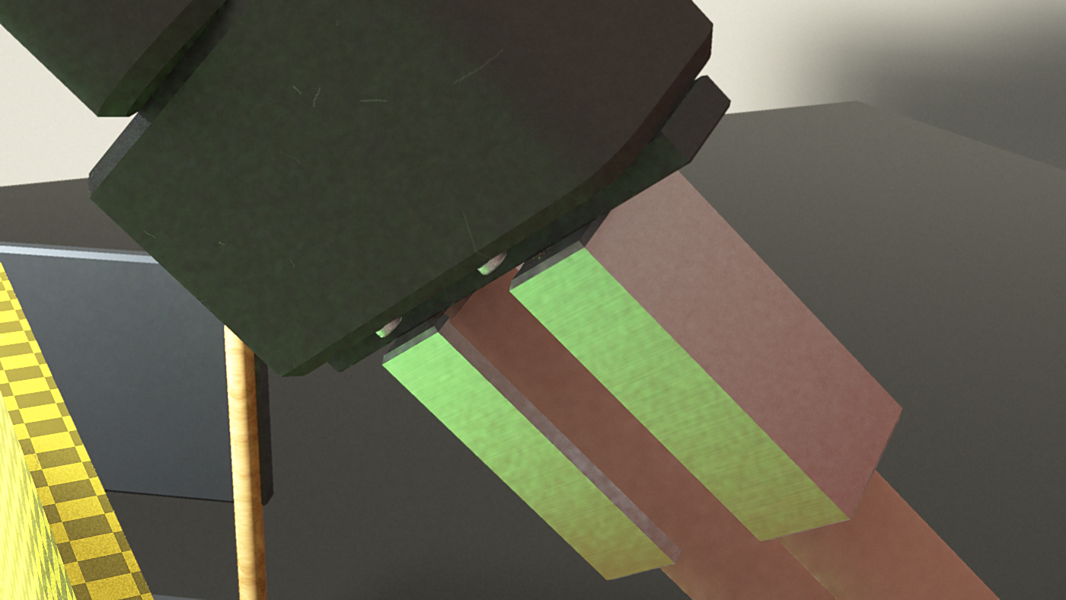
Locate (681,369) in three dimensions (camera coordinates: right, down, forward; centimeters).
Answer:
(2.2, 1.0, 21.8)

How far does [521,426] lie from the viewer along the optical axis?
9.90 inches

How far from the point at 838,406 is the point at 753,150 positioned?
506.8 centimetres

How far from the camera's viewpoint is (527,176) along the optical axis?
195 mm

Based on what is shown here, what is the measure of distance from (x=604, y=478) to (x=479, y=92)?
9.0 centimetres

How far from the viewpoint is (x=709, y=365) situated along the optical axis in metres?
0.216

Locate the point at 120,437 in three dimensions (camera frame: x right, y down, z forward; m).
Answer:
(-0.421, 0.140, 1.488)

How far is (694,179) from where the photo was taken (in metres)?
4.840

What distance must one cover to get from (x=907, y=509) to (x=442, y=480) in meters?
2.593

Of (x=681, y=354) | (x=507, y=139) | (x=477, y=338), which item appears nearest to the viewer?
(x=507, y=139)

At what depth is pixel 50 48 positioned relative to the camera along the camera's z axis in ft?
0.698

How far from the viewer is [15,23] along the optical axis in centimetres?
21.3

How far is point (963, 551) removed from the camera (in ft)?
8.522

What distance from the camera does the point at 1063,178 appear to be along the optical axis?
16.234 ft

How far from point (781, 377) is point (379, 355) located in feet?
10.429

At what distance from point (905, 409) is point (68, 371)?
6.975 ft

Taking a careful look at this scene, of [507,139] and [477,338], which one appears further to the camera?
[477,338]

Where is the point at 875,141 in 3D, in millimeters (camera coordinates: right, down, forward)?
(1262, -585, 5375)

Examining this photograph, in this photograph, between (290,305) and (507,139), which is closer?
(507,139)

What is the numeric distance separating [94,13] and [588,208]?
0.075m

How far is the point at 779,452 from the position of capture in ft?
0.722

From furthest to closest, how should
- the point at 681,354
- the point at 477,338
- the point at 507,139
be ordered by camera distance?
the point at 477,338 > the point at 681,354 > the point at 507,139
